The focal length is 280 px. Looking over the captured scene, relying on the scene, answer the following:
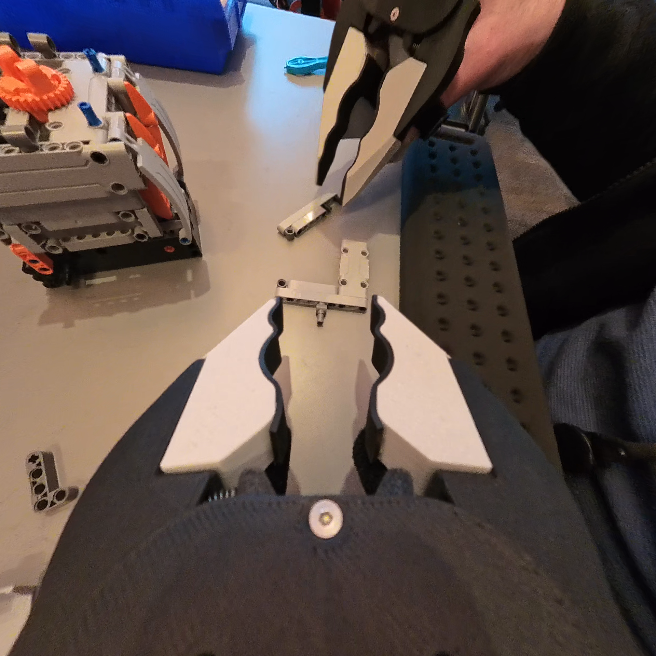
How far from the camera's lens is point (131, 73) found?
16.0cm

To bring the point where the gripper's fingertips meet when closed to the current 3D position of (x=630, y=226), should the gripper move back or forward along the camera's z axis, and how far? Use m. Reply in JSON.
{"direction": "forward", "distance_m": 0.060}

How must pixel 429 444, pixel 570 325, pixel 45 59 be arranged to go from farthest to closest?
pixel 570 325
pixel 45 59
pixel 429 444

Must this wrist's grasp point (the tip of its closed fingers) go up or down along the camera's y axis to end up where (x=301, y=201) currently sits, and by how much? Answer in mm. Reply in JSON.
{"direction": "up", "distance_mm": 104}

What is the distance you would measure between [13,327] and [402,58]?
322 millimetres

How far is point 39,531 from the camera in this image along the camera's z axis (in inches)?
5.48

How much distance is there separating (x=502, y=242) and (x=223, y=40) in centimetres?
36.6

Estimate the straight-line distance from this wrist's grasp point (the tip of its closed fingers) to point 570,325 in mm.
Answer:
266

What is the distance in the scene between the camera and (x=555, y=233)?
0.867ft

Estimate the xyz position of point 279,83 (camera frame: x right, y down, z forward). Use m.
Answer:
(-0.060, -0.305, 0.343)

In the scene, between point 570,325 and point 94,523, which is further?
point 570,325

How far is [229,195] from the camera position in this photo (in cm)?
25.4

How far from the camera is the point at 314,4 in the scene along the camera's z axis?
1145 millimetres

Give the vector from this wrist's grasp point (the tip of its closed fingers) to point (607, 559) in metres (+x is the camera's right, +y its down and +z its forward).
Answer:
(0.164, 0.152, 0.010)

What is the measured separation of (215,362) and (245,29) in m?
0.537

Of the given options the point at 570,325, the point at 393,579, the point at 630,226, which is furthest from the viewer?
the point at 570,325

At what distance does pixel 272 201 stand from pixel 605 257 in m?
0.287

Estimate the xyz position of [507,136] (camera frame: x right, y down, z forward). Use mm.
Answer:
(1130, -1205, 1732)

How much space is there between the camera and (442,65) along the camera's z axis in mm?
167

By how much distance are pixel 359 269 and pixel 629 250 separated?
206 mm

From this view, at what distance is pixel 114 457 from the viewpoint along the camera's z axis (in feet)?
0.207

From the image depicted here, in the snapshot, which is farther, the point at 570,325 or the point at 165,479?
the point at 570,325

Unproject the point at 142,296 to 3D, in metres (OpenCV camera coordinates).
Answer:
(-0.135, -0.023, 0.201)

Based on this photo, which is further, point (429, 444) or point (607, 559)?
point (607, 559)

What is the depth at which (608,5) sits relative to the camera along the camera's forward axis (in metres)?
0.184

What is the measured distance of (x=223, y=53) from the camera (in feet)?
1.030

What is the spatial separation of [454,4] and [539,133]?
6.16 inches
